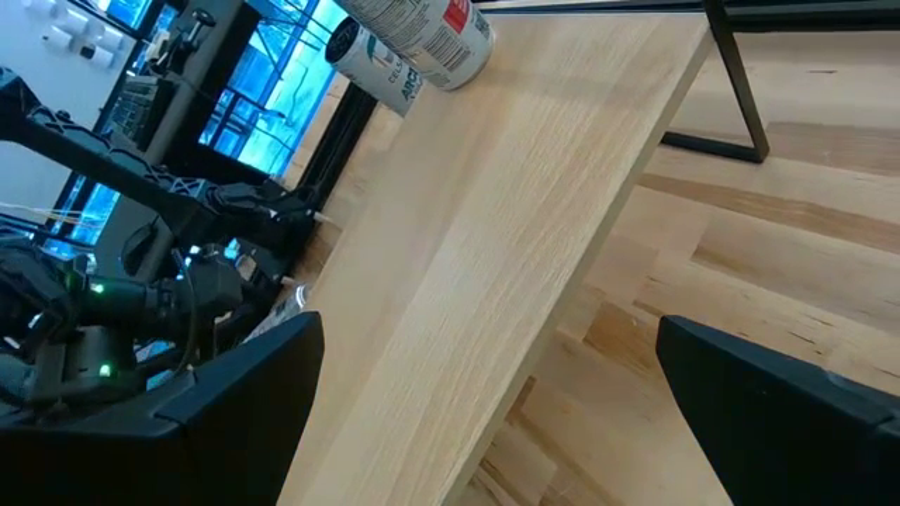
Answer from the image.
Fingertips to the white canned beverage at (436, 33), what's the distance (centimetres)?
23.2
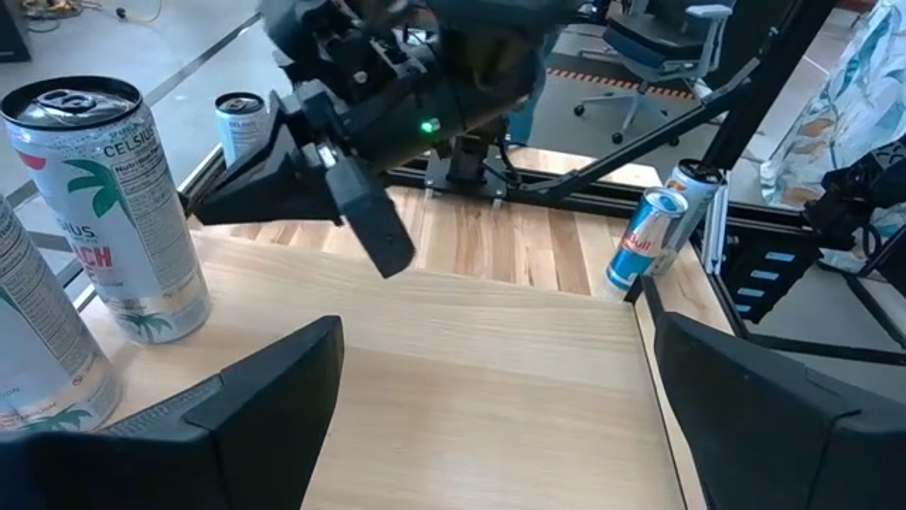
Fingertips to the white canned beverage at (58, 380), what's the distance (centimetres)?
23.5
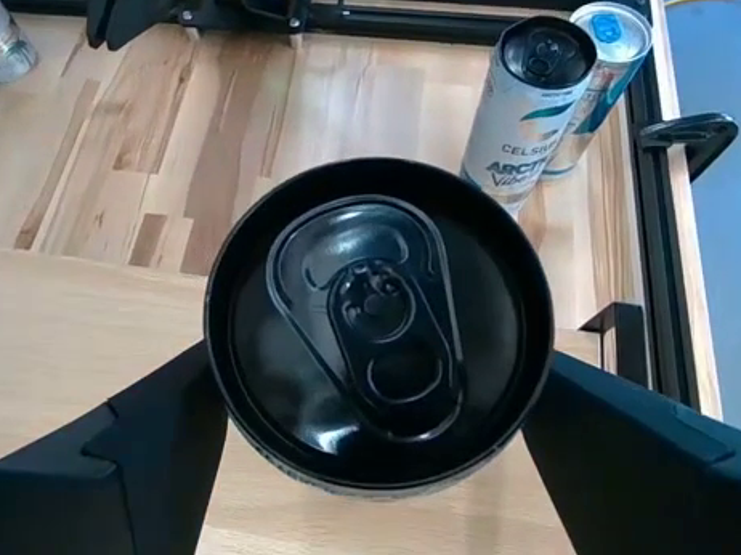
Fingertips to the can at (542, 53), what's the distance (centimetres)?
25.6
